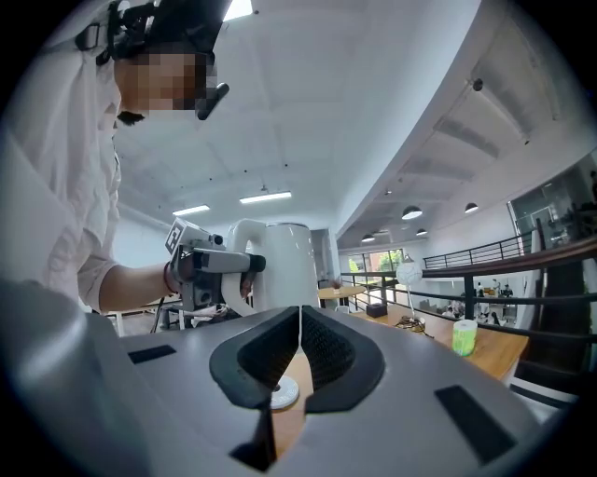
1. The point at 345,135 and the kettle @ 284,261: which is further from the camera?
the point at 345,135
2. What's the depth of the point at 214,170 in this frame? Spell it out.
three hundred thirteen centimetres
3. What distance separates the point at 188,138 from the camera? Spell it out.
two hundred ten centimetres
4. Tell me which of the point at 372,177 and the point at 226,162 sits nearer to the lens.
the point at 372,177
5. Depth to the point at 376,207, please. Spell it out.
five hundred twenty-eight centimetres
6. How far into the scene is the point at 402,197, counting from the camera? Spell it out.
four hundred forty centimetres
